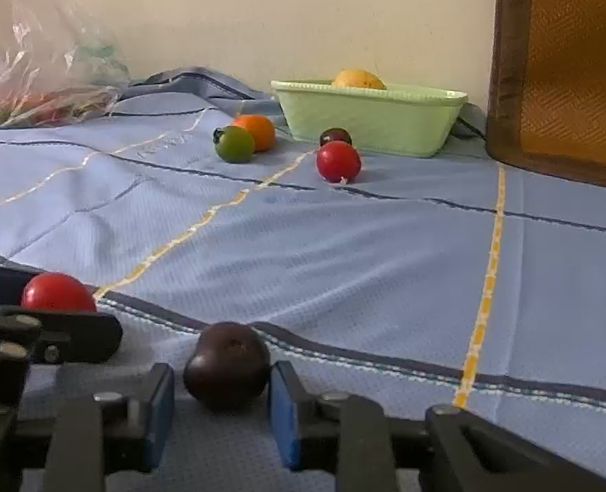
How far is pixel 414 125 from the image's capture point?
0.408 metres

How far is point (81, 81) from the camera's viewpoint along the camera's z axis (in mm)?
571

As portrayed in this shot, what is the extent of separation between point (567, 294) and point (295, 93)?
29.3 cm

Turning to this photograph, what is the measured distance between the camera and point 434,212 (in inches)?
11.77

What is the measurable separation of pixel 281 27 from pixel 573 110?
1.123 feet

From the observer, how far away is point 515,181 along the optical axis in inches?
14.55

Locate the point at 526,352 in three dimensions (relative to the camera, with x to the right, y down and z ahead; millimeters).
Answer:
(87, 40, 182)

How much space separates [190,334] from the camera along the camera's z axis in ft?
0.617

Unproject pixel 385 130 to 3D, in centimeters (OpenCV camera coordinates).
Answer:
(7.1, -9.6, 41.9)

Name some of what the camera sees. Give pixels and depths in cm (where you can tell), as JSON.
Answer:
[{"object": "dark plum", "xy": [227, 374], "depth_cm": 13.6}, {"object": "crinkled clear plastic bag", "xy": [27, 48]}]

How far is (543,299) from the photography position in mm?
214

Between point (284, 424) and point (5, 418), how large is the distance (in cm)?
5.7

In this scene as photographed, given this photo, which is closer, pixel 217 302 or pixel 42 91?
pixel 217 302

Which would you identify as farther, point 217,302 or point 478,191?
point 478,191

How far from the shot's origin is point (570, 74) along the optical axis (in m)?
0.466

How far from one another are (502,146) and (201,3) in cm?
39.3

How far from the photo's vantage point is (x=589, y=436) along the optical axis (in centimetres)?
14.4

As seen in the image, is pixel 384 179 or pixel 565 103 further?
pixel 565 103
